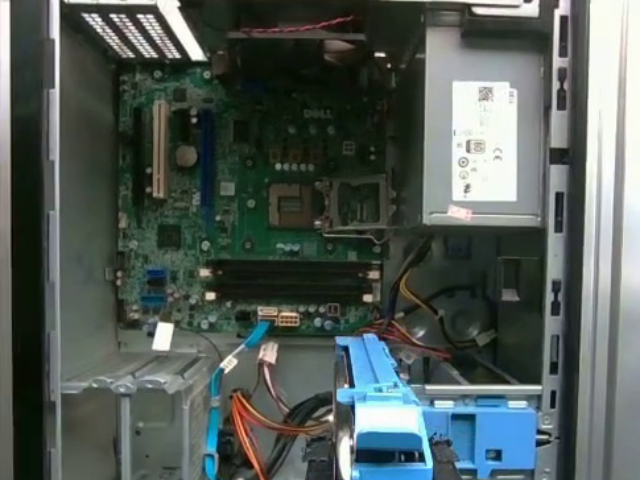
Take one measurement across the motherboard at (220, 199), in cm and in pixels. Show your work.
Actual size ~ 24.6 cm
Endpoints: (117, 198), (389, 202)
Size in pixels = sqrt((389 - 117)**2 + (202 - 198)**2) = 272 px
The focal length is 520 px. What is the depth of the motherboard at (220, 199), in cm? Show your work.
Distance = focal length * actual size / size in pixels = 520 * 24.6 / 272 = 47.0 cm
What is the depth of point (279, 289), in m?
0.476
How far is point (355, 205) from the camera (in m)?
0.473
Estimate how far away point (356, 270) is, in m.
0.476
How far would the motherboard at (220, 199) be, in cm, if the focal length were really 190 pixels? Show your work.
Distance = focal length * actual size / size in pixels = 190 * 24.6 / 272 = 17.2 cm
